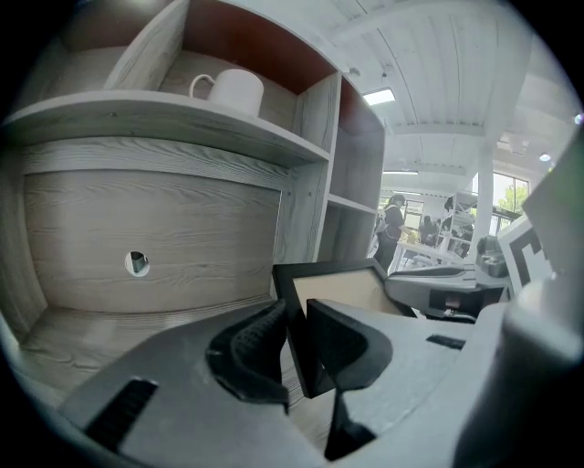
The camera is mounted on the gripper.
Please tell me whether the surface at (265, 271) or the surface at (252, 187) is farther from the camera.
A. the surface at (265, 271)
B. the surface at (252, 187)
A.
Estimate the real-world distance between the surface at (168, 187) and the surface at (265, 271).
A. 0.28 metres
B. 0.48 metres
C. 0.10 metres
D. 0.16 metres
A.
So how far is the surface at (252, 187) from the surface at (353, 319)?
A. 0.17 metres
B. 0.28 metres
B.
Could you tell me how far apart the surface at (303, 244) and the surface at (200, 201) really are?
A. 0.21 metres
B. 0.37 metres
A.
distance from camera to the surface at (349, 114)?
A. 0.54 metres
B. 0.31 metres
B.
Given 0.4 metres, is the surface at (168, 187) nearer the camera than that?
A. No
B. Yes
B.
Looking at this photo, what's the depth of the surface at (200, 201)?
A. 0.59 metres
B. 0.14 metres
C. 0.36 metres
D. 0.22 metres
D.
